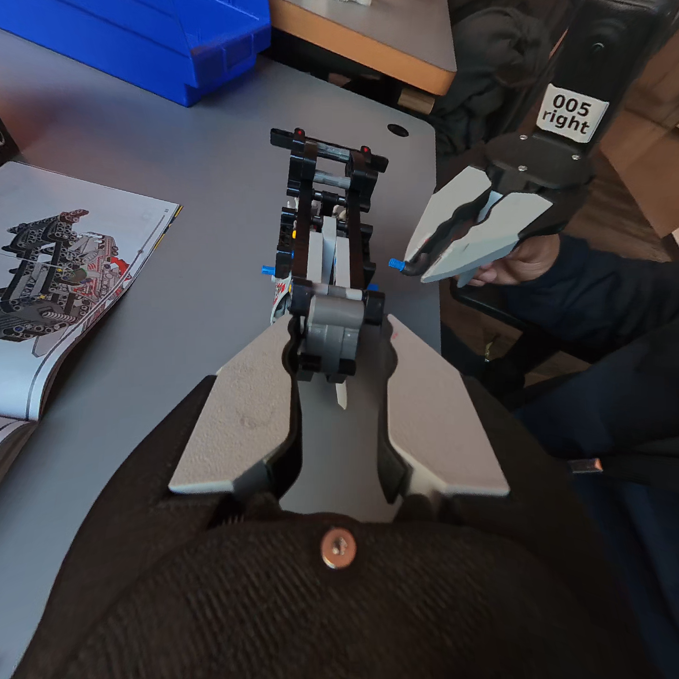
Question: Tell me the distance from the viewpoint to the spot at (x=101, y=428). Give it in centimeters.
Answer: 16 cm.

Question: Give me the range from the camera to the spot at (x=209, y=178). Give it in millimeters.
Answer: 288 mm.

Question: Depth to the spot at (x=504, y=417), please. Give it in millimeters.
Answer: 79 mm.

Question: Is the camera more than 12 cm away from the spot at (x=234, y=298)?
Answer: Yes.

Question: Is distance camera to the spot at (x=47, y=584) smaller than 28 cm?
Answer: Yes.

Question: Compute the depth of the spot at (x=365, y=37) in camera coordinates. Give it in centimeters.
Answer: 43 cm.

